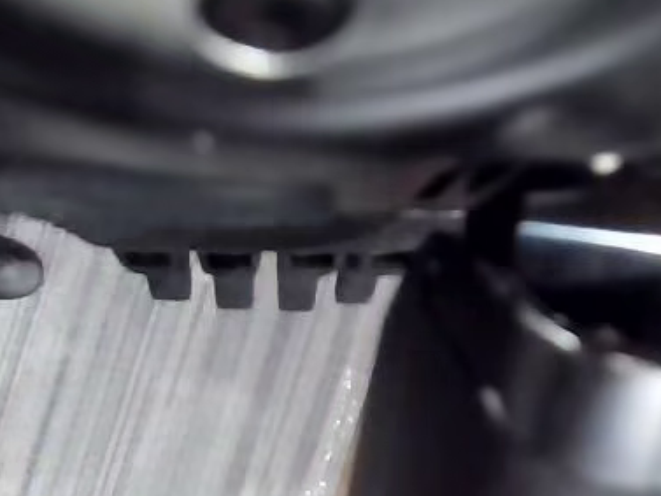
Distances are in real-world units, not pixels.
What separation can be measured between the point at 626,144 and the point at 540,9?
0.016 meters

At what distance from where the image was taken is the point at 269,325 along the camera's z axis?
77.7 cm

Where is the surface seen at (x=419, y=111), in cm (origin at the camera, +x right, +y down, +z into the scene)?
(0.7, -1.1, 4.6)

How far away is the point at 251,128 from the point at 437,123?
0.050ft

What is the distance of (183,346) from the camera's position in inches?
27.49

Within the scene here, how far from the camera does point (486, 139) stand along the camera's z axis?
0.048 meters

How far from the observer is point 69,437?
2.049 feet

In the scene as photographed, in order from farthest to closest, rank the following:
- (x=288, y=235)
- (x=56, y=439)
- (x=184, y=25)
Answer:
1. (x=56, y=439)
2. (x=288, y=235)
3. (x=184, y=25)

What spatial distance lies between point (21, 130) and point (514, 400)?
0.163ft

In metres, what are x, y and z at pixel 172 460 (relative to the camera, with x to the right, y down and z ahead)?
(-0.232, 0.313, 0.720)

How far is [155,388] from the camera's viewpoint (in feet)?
2.246

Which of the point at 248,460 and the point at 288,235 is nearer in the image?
the point at 288,235

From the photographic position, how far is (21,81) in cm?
4.3

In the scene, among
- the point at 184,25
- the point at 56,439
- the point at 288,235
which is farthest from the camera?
the point at 56,439

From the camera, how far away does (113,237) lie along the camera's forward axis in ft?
0.251

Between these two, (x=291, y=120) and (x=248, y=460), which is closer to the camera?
(x=291, y=120)

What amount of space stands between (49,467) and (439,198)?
73.3 cm

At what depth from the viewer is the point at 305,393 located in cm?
85.3

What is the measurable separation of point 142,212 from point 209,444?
30.41 inches

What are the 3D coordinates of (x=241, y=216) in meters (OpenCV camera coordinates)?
(-0.011, -0.004, 0.064)

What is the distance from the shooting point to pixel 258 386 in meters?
0.788

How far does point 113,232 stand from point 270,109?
3.9 cm

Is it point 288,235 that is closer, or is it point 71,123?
point 71,123
